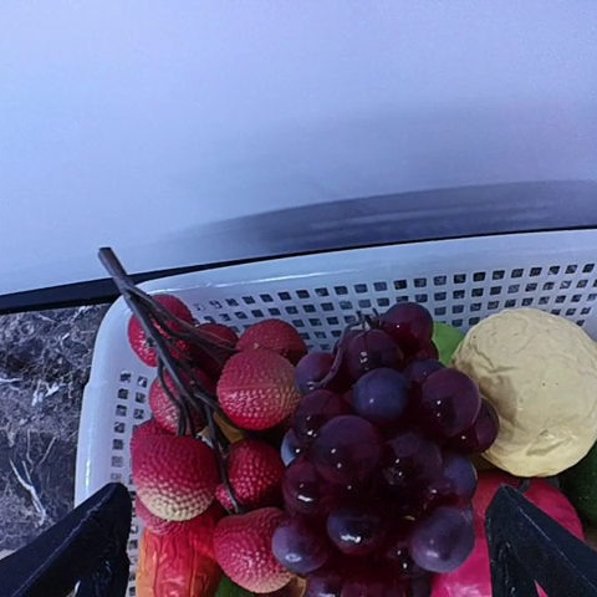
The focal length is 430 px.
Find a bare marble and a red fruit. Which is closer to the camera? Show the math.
Bare marble: pixel (3, 378), depth: about 38.9 cm
Red fruit: pixel (258, 392), depth: about 17.4 cm
Comparison: 17.4 < 38.9
Closer to the camera: red fruit
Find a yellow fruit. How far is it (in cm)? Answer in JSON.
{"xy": [536, 367], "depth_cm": 13.5}
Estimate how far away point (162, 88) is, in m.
0.195
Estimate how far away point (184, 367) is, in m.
0.186
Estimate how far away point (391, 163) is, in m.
0.250
